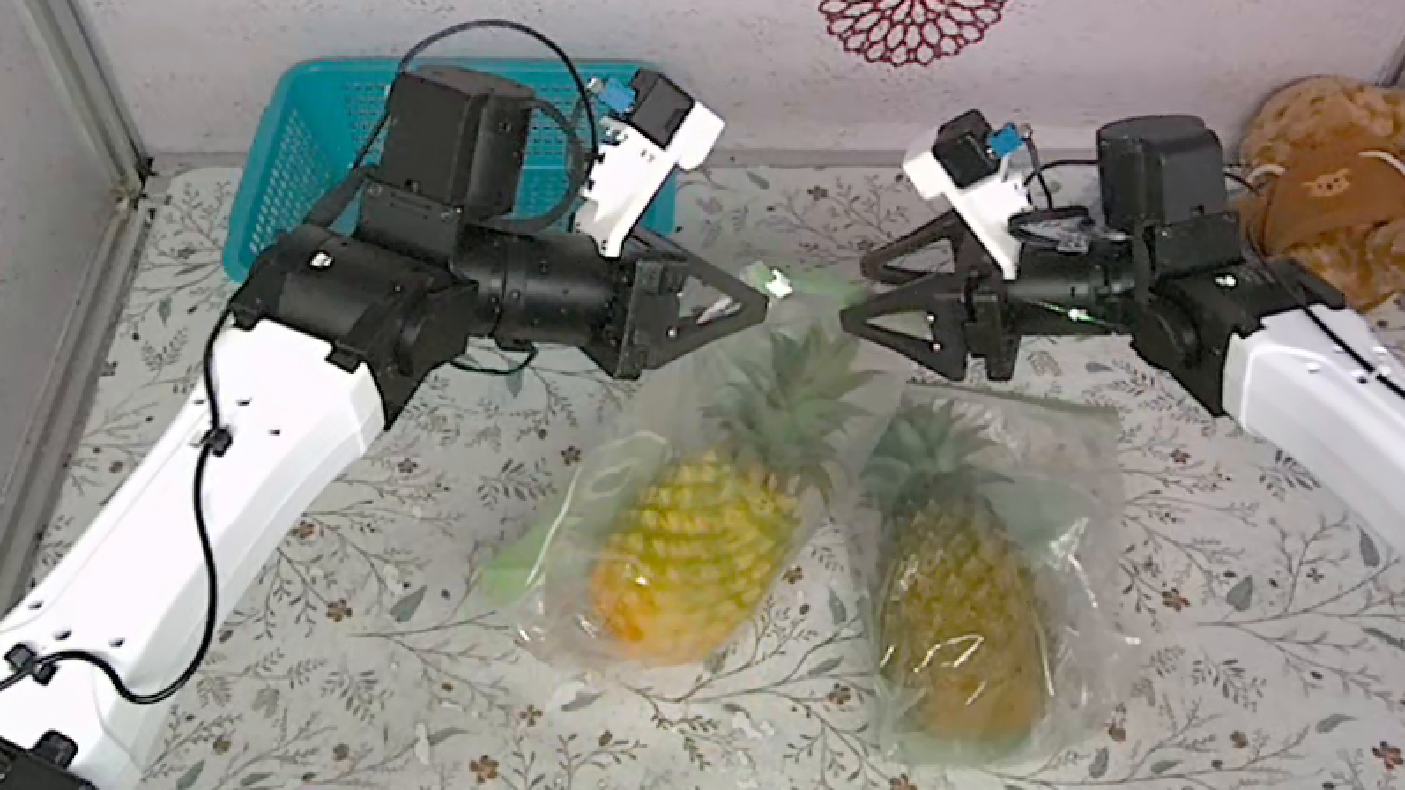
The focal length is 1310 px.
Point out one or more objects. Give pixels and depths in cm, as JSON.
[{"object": "greenish pineapple in bag", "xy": [963, 573], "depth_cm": 85.6}]
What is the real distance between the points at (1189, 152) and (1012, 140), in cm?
9.1
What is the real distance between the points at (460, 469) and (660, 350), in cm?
41.4
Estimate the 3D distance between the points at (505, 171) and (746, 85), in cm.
64.7
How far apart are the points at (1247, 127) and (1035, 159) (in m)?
0.63
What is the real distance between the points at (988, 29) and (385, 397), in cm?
80.5
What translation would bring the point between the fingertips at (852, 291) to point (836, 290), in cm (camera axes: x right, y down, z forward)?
-1.2, -0.1, -2.1
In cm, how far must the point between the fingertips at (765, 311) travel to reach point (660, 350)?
7.4
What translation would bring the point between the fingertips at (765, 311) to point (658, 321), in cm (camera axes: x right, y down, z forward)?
-5.6, 0.4, -7.5
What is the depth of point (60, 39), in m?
1.12
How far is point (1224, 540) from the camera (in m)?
0.99
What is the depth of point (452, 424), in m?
1.05
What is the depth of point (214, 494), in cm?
48.2
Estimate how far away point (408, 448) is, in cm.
104.6
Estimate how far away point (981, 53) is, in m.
1.21
